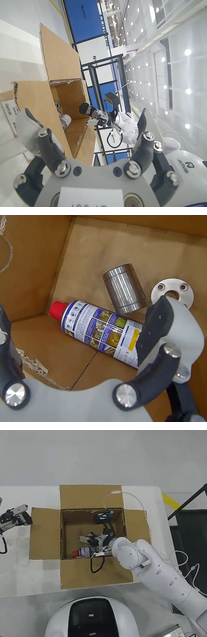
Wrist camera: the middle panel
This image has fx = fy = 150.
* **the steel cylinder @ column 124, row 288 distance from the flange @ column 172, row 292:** 0.08 metres.
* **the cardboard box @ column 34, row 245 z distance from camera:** 0.20 metres.
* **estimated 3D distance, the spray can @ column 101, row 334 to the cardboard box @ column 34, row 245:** 0.18 metres.
